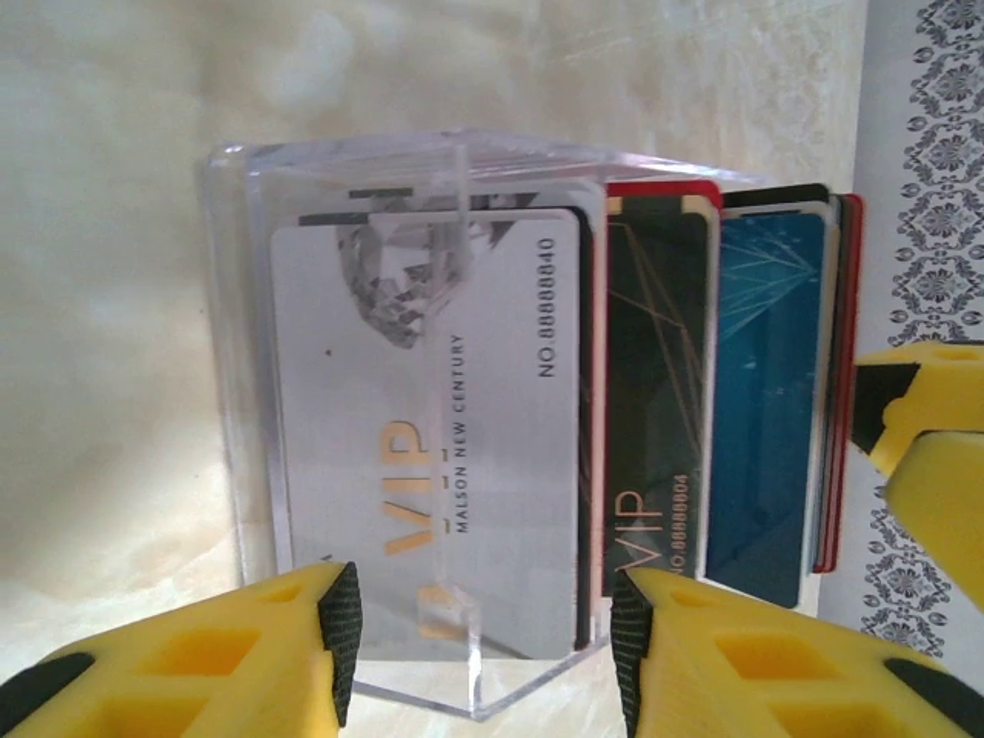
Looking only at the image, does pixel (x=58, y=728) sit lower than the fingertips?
yes
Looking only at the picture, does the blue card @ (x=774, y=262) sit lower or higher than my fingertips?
higher
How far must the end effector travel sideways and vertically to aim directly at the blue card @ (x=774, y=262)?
right by 0.062m and up by 0.037m
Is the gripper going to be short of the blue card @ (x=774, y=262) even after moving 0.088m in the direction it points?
no
